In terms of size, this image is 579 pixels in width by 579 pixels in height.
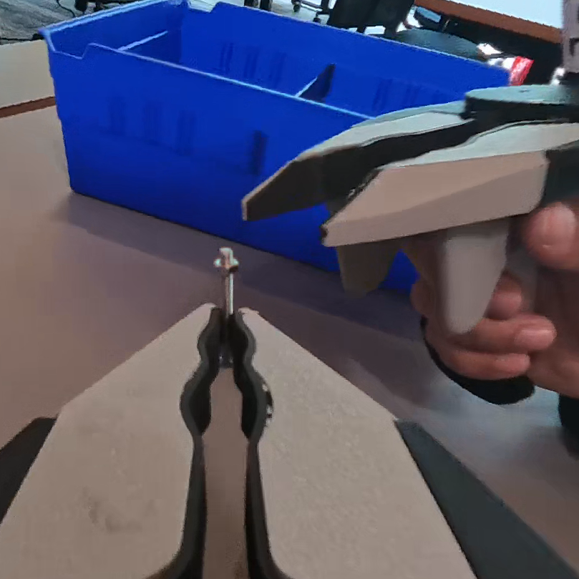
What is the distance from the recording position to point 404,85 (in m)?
0.510

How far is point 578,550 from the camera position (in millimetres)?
241

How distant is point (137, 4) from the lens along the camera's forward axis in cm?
45.6

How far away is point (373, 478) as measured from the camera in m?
0.083

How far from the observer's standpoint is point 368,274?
228mm

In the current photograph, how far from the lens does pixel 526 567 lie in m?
0.071

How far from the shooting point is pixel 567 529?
24.9 centimetres

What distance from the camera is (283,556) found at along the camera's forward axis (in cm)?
6.9
